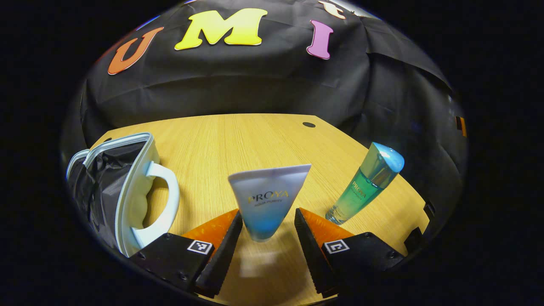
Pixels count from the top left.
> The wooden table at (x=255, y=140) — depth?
0.345 m
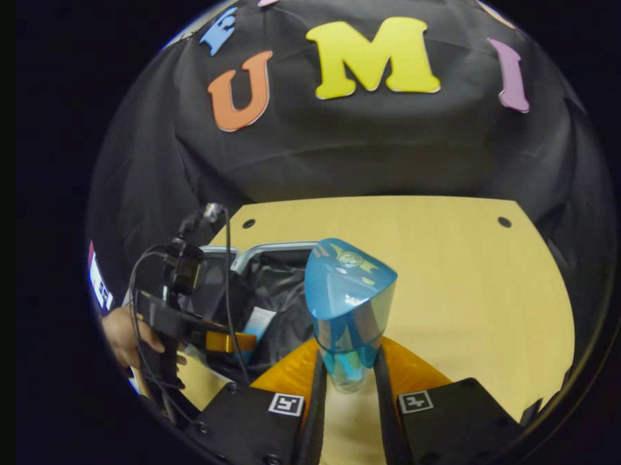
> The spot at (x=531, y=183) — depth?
0.433 m
